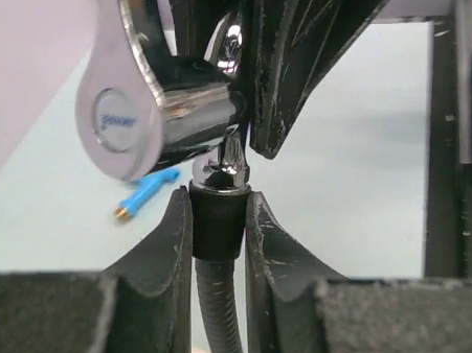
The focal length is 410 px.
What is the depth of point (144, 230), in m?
0.574
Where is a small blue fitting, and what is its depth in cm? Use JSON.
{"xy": [128, 207], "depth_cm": 58.0}
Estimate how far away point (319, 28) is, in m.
0.135
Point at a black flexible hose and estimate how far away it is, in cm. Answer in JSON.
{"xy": [215, 275], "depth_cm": 14.6}
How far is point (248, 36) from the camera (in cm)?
12.9
